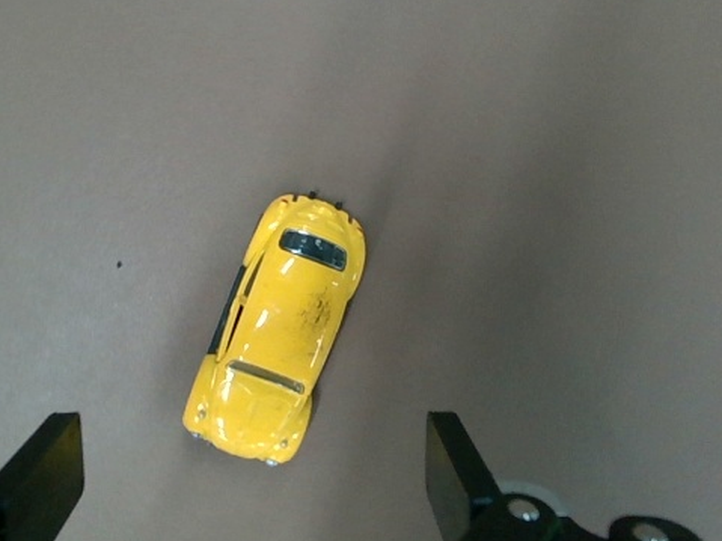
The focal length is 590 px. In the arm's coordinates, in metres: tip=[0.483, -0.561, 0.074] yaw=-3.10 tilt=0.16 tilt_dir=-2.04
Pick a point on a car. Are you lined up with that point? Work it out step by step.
Car: at (276, 323)
Spot straight below the gripper: (254, 375)
Offset right in the image ~ 0.009 m
Offset up in the image ~ 0.019 m
Image right, in the arm's axes = (cos(yaw), sin(yaw)) = (cos(-3.10), sin(-3.10)) = (-0.999, -0.042)
Image up, in the arm's axes = (-sin(yaw), cos(yaw)) = (0.042, -0.999)
Move = offset right * image right + offset up * image up = 0.009 * (-0.999, -0.042) + 0.019 * (0.042, -0.999) = (-0.008, -0.019) m
Target = tip + move = (0.483, -0.561) + (-0.008, -0.019) = (0.475, -0.580) m
Length of the move = sqrt((-0.008)**2 + (-0.019)**2) = 0.021 m
Lined up (within 0.02 m)? 0.021 >= 0.02, so no
